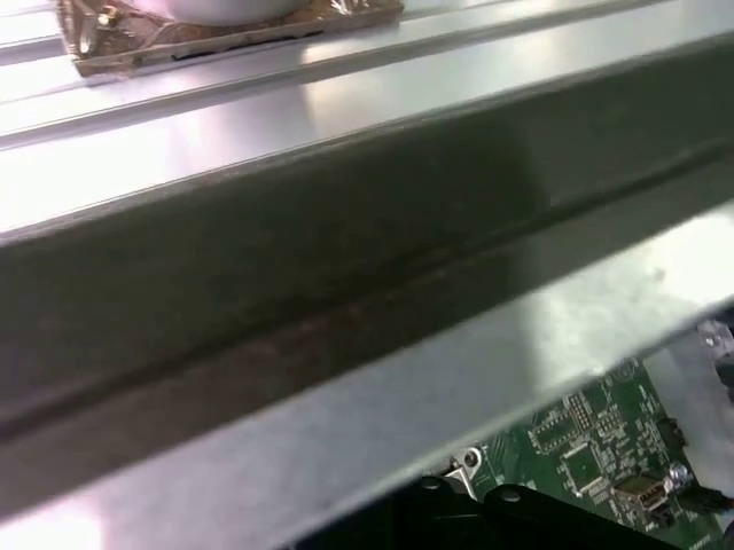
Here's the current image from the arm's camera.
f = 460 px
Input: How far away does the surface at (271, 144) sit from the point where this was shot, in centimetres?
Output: 21.2
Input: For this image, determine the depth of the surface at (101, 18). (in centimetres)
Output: 19.3
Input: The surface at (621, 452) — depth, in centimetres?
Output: 19.4
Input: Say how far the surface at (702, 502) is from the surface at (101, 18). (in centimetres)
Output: 32.8
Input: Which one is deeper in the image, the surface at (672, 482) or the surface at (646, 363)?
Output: surface at (646, 363)
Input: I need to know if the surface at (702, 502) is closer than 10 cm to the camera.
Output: no
